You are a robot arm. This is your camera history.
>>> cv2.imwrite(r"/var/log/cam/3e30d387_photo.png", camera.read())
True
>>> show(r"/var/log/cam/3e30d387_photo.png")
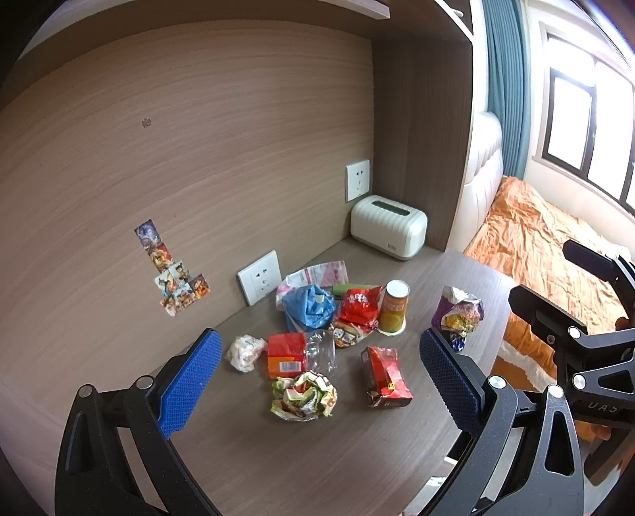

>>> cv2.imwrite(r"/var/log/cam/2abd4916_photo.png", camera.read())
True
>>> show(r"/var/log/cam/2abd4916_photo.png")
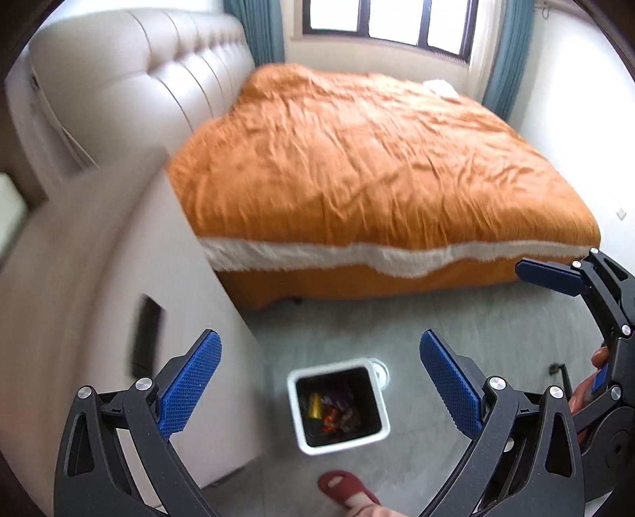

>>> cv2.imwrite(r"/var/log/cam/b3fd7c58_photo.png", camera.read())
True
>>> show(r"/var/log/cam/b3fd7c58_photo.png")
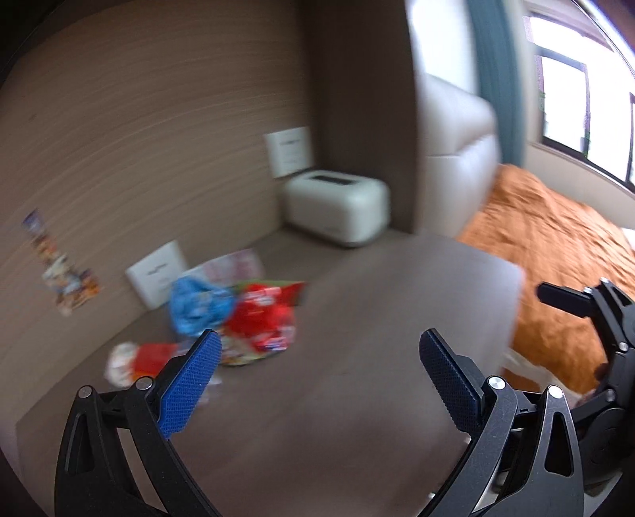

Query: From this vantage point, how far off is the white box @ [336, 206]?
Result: 0.364 m
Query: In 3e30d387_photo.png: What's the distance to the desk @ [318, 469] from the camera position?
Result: 0.237 m
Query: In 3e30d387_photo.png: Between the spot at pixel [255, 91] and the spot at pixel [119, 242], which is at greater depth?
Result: The spot at pixel [255, 91]
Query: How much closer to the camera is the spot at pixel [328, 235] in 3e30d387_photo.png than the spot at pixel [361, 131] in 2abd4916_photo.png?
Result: 0.228 m
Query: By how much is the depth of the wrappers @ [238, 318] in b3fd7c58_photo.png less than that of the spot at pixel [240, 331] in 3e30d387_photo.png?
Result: 0.176 m
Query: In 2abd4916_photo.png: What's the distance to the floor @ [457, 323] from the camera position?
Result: 0.903 m
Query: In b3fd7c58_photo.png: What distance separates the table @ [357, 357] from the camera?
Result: 0.245 m
